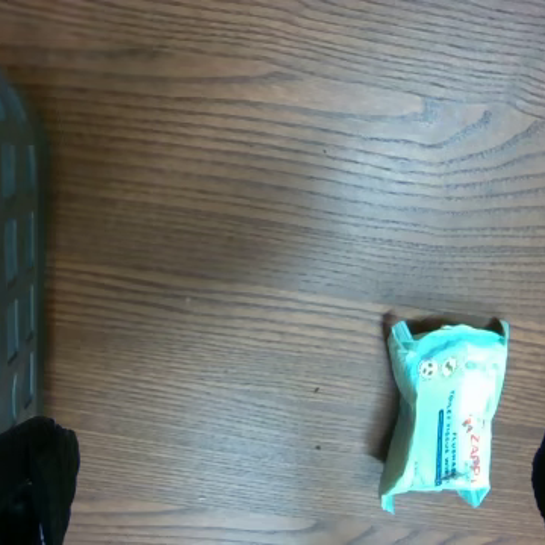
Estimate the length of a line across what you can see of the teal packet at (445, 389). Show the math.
Real size ≈ 10.0 cm
Edges: (439, 489), (449, 326)
Size in pixels = sqrt((449 - 439)^2 + (489 - 326)^2) = 163 px
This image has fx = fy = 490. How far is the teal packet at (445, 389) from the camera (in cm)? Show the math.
Distance from the camera = focal length * real size / size in pixels = 490 * 10.0 / 163 = 30.1 cm
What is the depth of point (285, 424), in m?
0.320
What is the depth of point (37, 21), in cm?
25.3
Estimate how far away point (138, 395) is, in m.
0.311
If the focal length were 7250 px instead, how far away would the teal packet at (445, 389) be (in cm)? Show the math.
Distance from the camera = focal length * real size / size in pixels = 7250 * 10.0 / 163 = 444.8 cm
